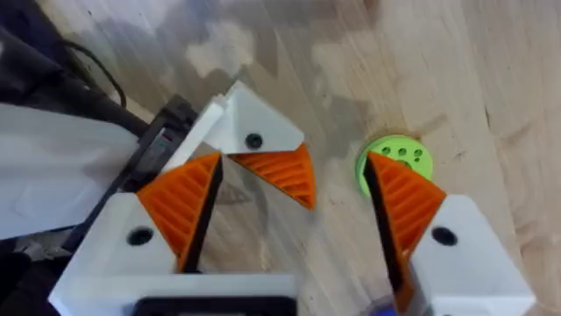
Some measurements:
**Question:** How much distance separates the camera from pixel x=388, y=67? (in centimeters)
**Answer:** 34.8 centimeters

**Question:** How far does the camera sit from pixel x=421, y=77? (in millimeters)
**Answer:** 355 millimeters

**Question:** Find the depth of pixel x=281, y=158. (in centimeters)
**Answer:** 20.4 centimeters

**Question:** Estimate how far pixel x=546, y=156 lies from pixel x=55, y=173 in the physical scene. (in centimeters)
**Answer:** 50.2 centimeters

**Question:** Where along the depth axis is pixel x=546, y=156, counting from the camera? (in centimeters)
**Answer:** 40.1 centimeters

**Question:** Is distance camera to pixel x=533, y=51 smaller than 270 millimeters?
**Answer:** No

